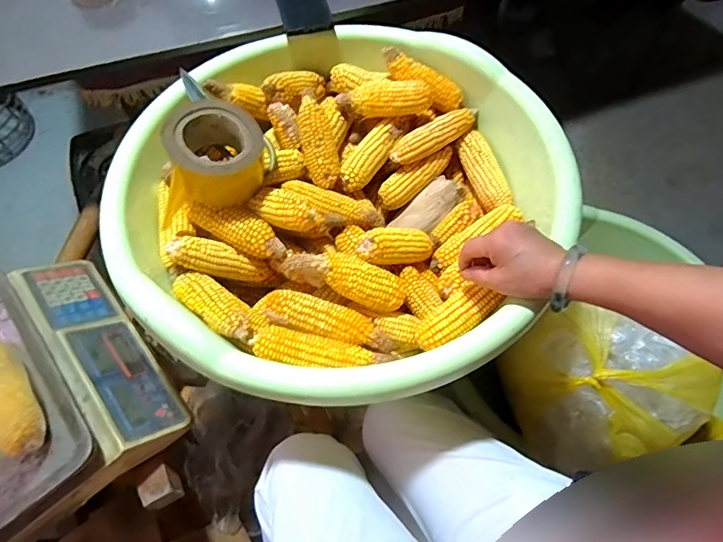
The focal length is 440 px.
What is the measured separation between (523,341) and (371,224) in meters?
0.318

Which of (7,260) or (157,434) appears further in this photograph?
(7,260)

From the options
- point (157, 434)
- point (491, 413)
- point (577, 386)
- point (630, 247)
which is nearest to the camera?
point (157, 434)

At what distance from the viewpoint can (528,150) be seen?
0.613m

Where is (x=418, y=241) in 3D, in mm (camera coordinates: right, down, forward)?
(75, -38, 584)

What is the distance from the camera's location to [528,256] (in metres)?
0.421

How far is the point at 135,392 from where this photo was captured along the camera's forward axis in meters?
0.579

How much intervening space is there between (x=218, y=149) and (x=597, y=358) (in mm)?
603

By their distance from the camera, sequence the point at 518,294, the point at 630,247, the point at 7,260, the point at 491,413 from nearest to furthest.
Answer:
the point at 518,294
the point at 491,413
the point at 630,247
the point at 7,260

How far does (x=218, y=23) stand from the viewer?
126.4 cm

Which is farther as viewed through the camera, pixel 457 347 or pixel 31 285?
pixel 31 285

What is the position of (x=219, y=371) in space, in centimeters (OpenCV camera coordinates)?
(-13.7, 9.7, 42.6)

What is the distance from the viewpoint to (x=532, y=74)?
1.731 m

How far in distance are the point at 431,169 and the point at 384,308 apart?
239mm

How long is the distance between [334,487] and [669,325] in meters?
0.346

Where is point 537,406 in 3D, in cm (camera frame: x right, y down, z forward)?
(26.8, 20.7, 67.5)

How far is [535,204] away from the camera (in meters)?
0.580

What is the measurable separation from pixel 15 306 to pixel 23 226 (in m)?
0.866

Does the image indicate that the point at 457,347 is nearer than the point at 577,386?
Yes

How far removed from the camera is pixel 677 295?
348 millimetres

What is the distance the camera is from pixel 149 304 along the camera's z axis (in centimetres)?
44.5

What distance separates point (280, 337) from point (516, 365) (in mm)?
406

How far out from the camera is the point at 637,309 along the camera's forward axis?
0.376 m
